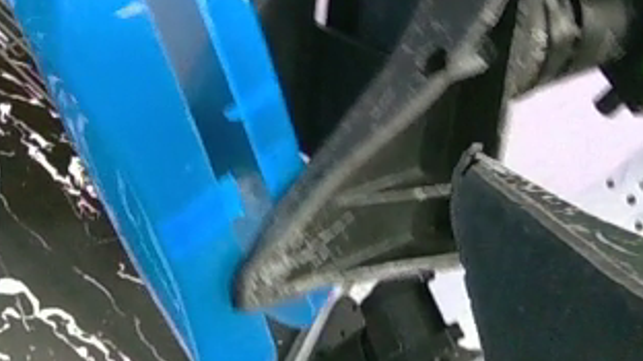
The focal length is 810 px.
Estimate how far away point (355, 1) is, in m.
0.271
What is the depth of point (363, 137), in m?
0.212
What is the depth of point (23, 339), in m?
0.554
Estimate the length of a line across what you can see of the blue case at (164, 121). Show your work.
Actual span ~ 5.2 cm
Edges: (83, 159), (272, 72)
Span in the image = sqrt((272 - 83)**2 + (159 - 72)**2) = 208 px
